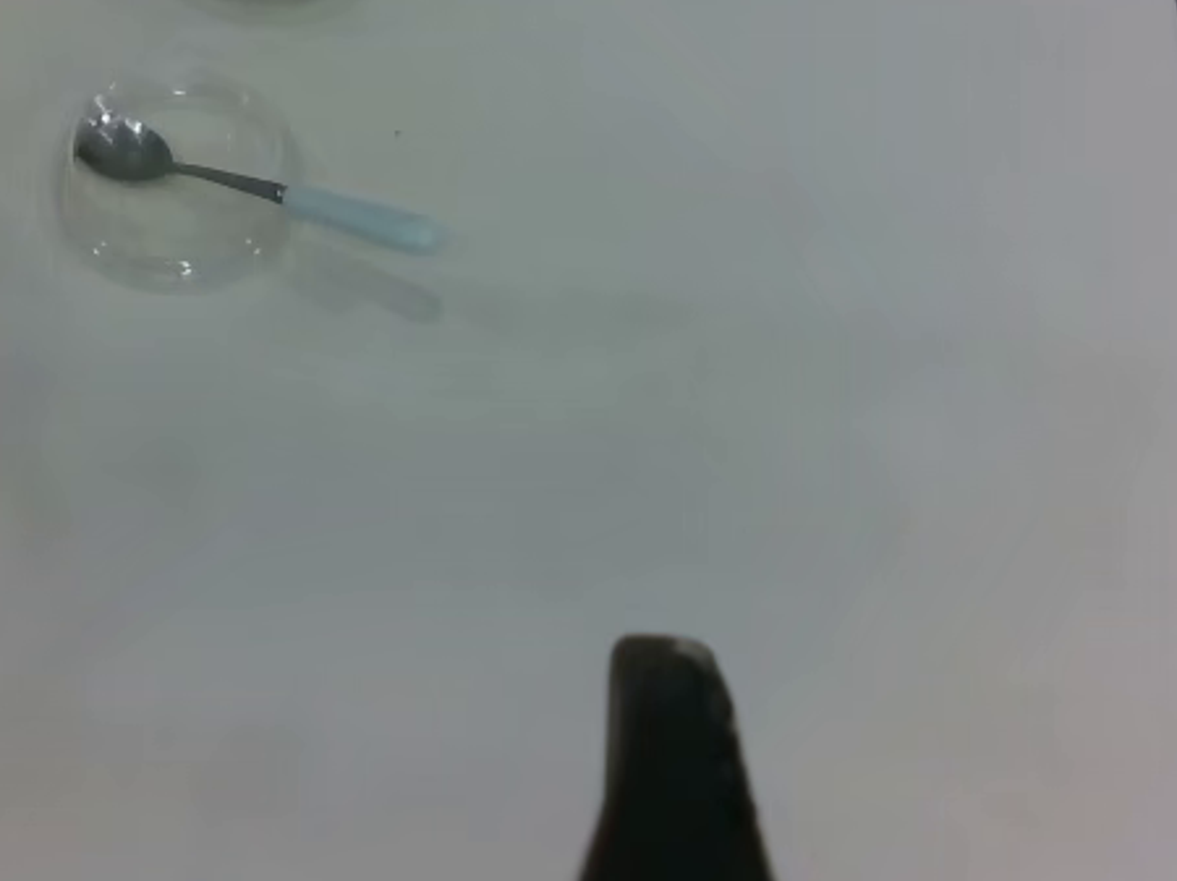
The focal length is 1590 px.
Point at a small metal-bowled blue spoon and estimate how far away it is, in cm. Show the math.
Position in the image: (116, 147)
Opposite edges: (76, 129), (418, 252)
Apparent span = √((418 - 76)² + (252 - 129)²) = 363 px
Actual span ≈ 13.0 cm
Depth = focal length × actual span / apparent span = 1590 × 13.0 / 363 = 56.9 cm
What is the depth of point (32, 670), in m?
0.471
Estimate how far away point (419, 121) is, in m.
0.583
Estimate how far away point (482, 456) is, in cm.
51.4
